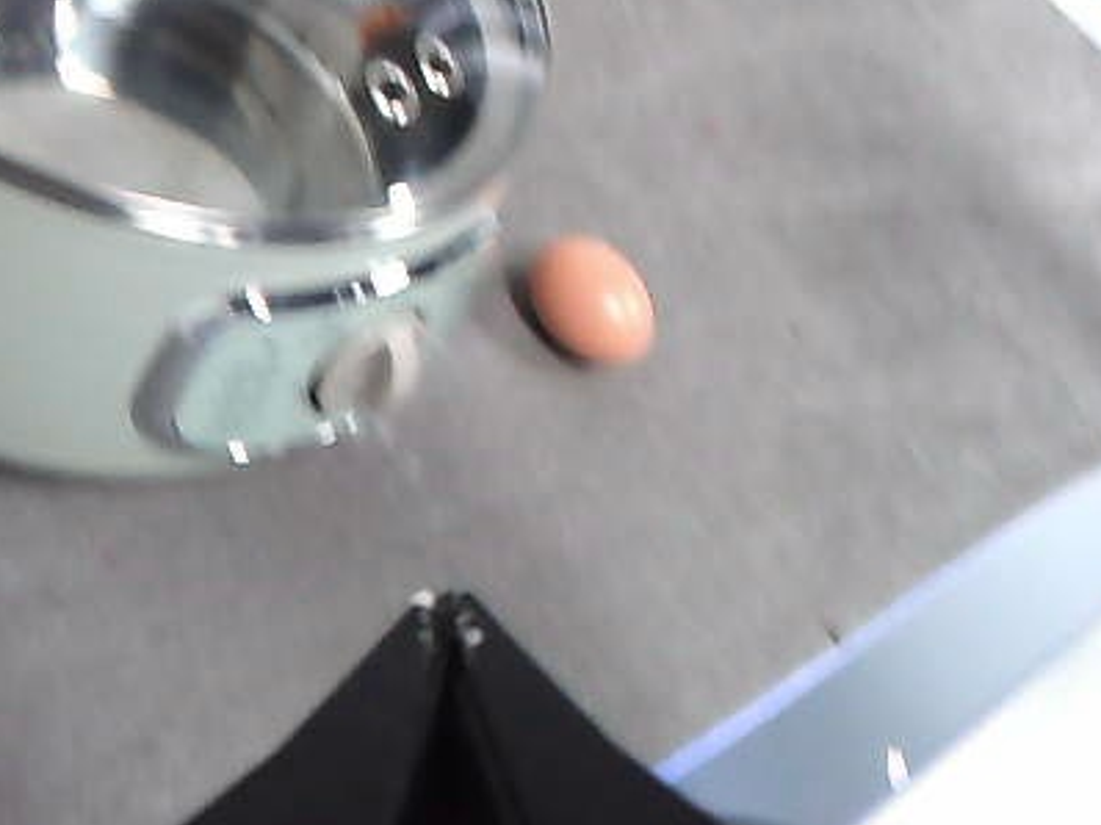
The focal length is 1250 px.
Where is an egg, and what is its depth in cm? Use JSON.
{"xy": [587, 292], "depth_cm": 52.0}
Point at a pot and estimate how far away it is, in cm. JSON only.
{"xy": [98, 117], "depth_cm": 47.6}
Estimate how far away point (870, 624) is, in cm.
51.1
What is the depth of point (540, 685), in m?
0.108
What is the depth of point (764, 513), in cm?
52.4
